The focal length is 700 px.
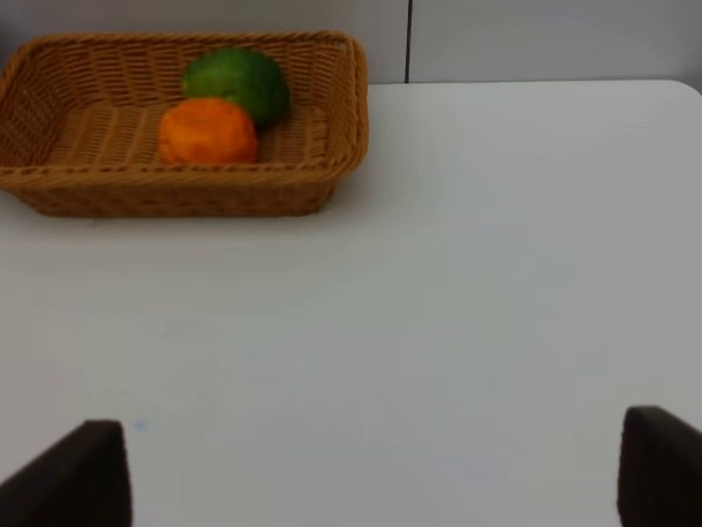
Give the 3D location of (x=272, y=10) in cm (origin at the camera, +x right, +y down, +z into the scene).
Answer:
(-7.1, -22.8, 64.0)

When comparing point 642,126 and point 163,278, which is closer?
point 163,278

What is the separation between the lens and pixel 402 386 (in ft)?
1.482

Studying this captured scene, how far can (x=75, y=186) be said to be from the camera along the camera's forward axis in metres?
0.497

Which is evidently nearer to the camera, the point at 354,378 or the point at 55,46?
the point at 354,378

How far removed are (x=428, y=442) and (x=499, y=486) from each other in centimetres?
4.8

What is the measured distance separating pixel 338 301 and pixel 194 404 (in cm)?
12.3

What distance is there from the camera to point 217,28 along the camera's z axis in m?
0.653

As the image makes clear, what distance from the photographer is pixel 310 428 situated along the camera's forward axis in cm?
43.1

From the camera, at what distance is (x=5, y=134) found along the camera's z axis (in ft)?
1.851

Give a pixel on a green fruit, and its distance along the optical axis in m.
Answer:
(240, 83), 0.584 m

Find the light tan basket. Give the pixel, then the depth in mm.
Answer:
(179, 193), 524 mm

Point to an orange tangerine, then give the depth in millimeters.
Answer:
(209, 129), 550 millimeters

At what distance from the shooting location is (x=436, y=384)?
0.453 meters

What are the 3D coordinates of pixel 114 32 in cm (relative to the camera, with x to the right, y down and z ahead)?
(-20.8, -20.3, 62.8)

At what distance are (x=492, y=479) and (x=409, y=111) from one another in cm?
37.2

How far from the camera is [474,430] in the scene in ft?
1.411

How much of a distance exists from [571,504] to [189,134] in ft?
1.225

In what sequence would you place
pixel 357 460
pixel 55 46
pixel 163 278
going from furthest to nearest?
1. pixel 55 46
2. pixel 163 278
3. pixel 357 460

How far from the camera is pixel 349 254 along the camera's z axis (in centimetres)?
53.4
